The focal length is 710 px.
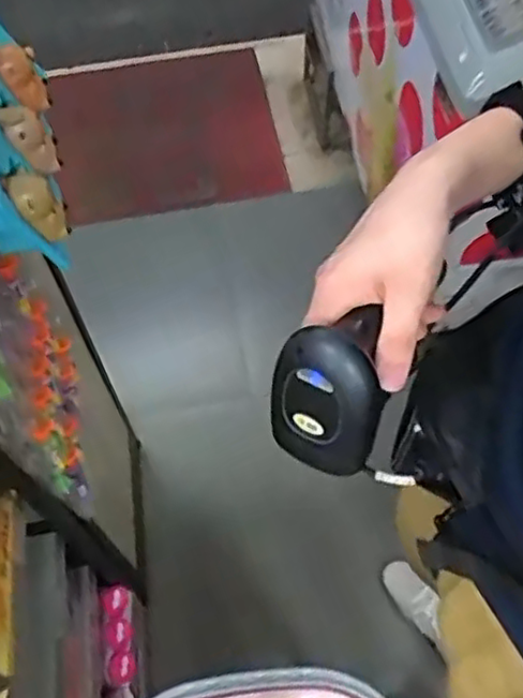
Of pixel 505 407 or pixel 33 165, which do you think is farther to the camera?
pixel 33 165

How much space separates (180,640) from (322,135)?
156.4 cm

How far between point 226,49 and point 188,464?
1.601 metres

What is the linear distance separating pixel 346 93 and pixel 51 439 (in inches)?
62.01

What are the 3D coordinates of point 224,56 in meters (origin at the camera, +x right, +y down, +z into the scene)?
(-0.137, -1.083, 2.535)

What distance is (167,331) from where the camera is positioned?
1.864m

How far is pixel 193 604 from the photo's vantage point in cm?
173.8

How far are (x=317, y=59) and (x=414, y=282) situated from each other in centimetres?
209.5

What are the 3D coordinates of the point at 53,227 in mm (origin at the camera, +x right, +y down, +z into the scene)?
(-191, -111, 632)

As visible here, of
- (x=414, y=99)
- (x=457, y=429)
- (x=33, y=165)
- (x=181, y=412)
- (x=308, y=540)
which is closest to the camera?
(x=457, y=429)

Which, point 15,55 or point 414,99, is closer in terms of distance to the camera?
point 15,55

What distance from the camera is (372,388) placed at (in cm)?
42.5

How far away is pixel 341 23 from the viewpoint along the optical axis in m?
1.904

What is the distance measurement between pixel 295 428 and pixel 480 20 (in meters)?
0.925

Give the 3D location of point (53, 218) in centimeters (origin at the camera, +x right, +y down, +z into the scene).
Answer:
(-19.1, -12.0, 62.9)

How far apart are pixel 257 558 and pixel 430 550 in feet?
4.406

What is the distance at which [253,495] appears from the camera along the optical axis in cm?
181.9

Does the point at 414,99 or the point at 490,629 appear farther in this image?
the point at 414,99

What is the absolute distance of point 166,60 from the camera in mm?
2420

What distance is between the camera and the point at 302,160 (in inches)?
88.03

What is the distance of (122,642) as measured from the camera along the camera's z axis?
1.127 meters

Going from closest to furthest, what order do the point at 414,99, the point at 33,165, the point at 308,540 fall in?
1. the point at 33,165
2. the point at 414,99
3. the point at 308,540

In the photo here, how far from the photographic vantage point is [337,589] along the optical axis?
1.868m
